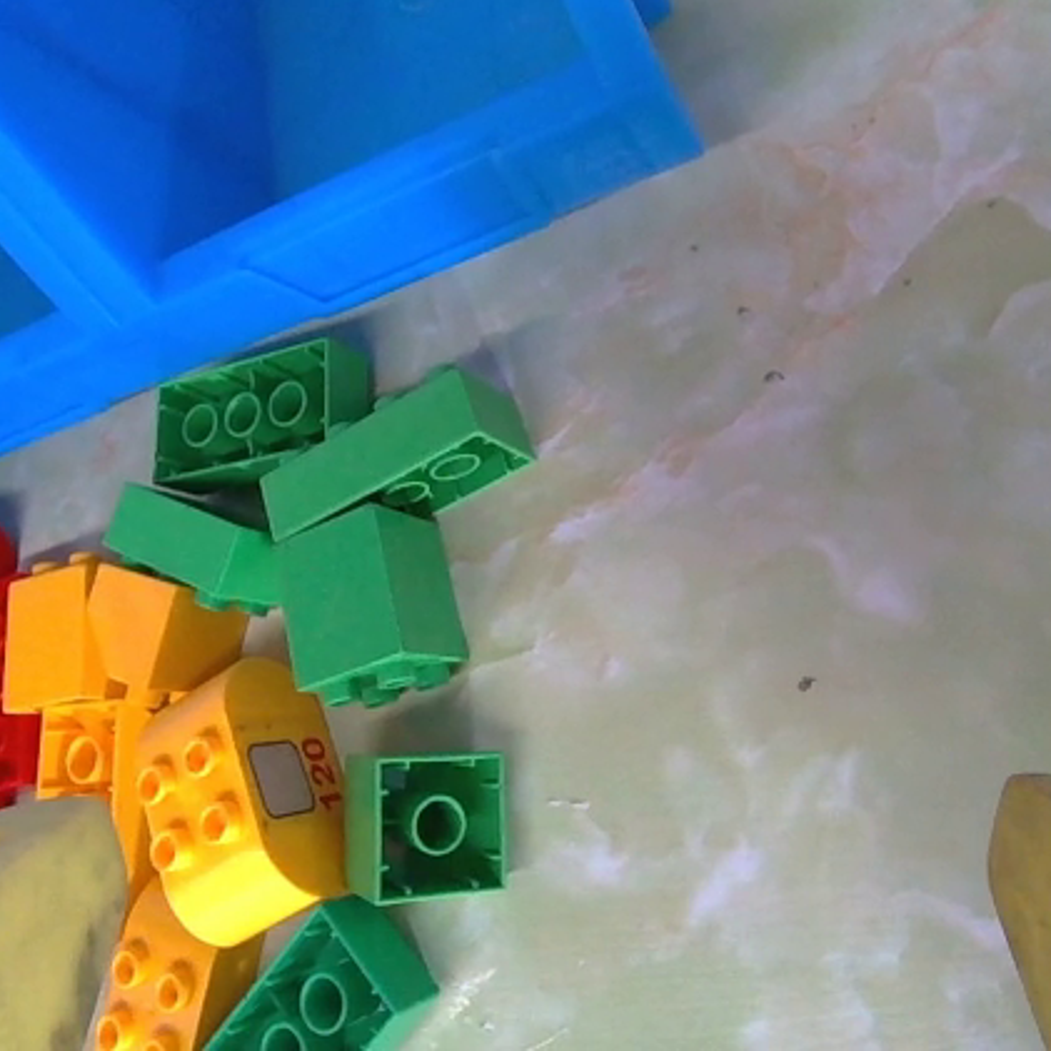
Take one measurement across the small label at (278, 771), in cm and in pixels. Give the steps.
Physical size ≈ 1.8 cm
Edges: (268, 744), (295, 814)
Apparent size = √((295 − 268)² + (814 − 744)²) = 75 px
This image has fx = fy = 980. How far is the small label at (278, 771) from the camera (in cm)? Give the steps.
Depth = focal length × physical size ÷ apparent size = 980 × 1.8 ÷ 75 = 23.5 cm
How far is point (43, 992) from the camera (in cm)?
8.1
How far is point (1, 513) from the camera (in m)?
0.346
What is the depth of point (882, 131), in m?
0.236
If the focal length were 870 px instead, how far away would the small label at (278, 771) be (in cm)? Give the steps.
Depth = focal length × physical size ÷ apparent size = 870 × 1.8 ÷ 75 = 20.9 cm
